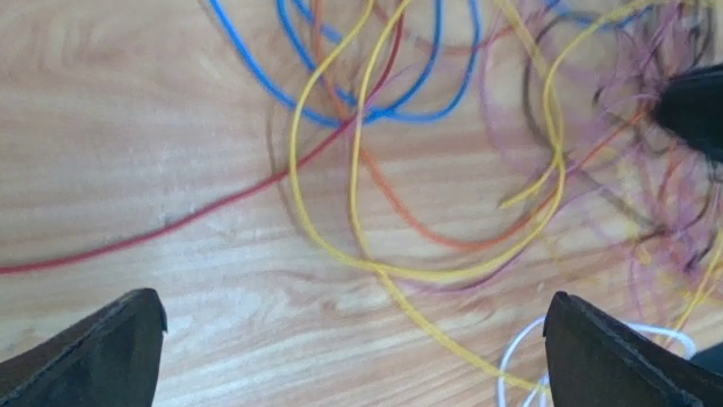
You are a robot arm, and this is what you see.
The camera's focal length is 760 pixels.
Measured from the camera, the point at (371, 118) is 0.29 meters away.
The point at (85, 144) sits 0.24 meters from the camera.
Of the point at (8, 30) and the point at (364, 281), the camera is closer to the point at (8, 30).
The point at (267, 336) is at a depth of 0.27 meters.
